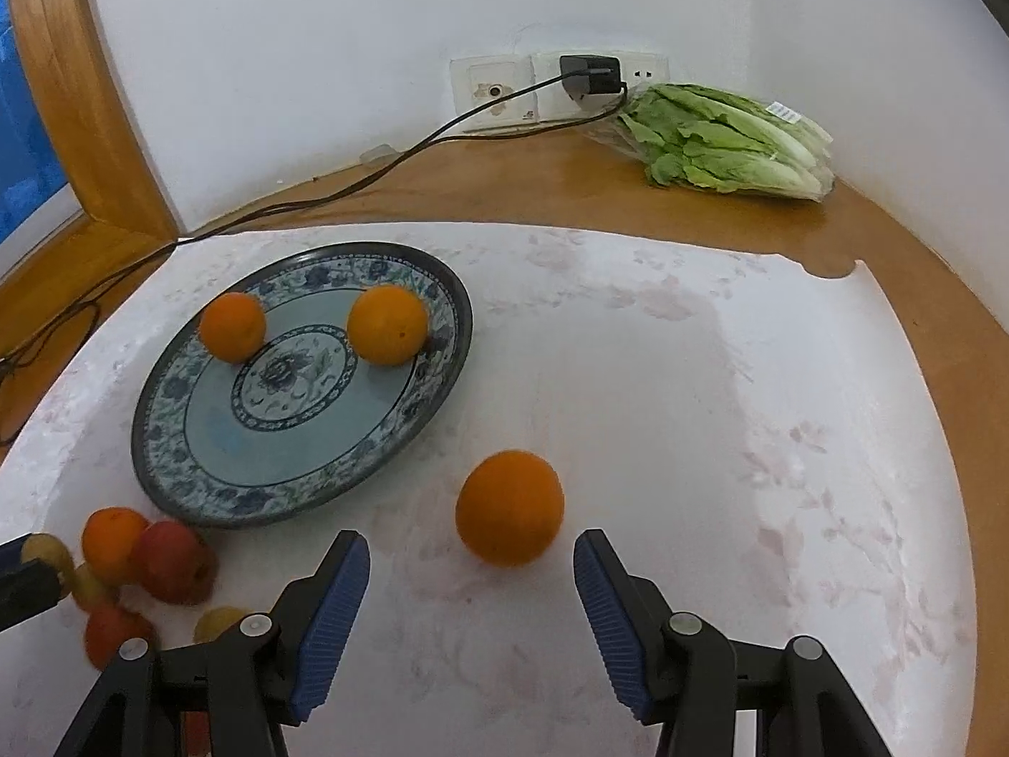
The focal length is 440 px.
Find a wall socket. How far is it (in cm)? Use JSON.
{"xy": [637, 68], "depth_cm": 36.5}
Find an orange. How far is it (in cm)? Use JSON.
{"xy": [510, 505], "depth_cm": 12.0}
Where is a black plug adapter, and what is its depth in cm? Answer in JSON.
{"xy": [589, 74], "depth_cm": 31.1}
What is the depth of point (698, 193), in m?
0.286
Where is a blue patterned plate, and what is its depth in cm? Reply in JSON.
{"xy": [251, 443], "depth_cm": 17.4}
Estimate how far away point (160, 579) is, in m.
0.119
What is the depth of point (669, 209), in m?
0.271
